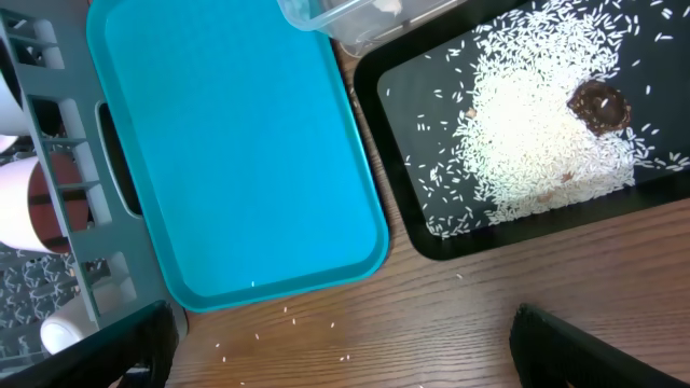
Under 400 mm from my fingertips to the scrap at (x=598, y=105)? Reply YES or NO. YES
